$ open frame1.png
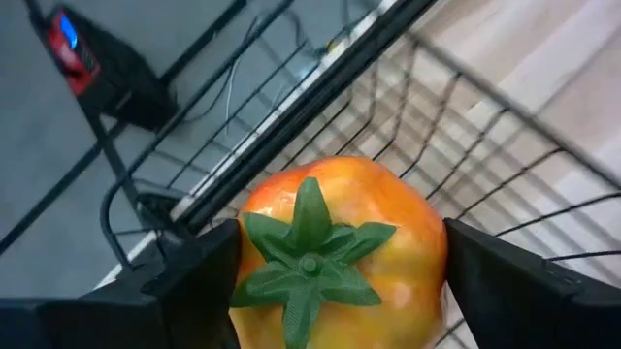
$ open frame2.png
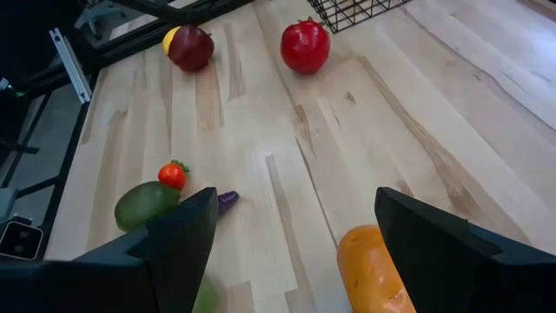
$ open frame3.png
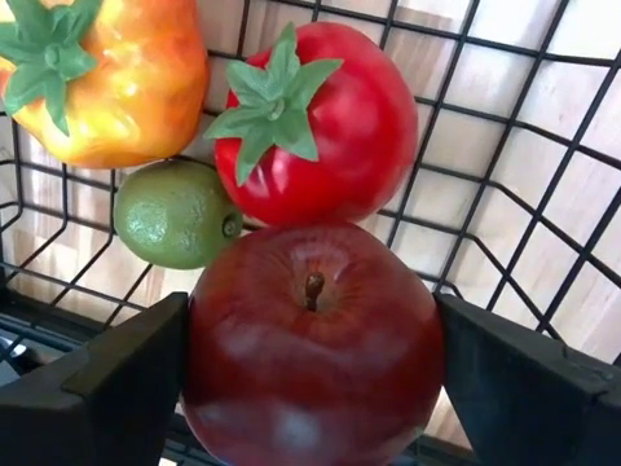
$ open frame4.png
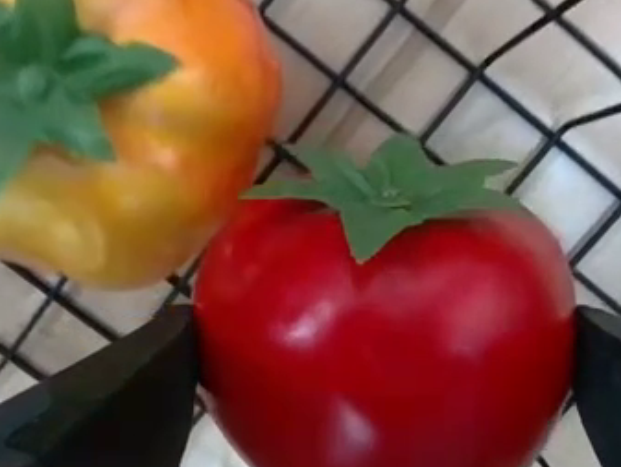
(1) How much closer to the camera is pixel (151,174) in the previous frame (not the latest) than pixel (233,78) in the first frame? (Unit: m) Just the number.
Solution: 1.208
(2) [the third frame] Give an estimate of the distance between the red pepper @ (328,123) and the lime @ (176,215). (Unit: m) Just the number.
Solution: 0.073
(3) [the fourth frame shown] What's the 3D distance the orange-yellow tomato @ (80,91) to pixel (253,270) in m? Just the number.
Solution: 0.044
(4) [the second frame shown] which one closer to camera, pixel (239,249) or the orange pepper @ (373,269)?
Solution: orange pepper @ (373,269)
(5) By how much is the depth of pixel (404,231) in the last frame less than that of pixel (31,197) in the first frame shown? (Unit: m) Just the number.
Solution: 1.562
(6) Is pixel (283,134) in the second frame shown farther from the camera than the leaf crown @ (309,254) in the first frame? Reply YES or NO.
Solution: YES
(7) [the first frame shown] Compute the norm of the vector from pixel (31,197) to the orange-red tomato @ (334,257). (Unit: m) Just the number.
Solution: 2.173
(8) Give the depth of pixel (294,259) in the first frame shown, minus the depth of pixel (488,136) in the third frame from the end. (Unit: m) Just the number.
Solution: -0.188
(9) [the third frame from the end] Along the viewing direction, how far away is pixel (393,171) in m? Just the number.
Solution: 0.288
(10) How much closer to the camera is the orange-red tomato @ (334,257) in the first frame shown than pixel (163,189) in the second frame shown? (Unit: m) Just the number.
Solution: 0.234
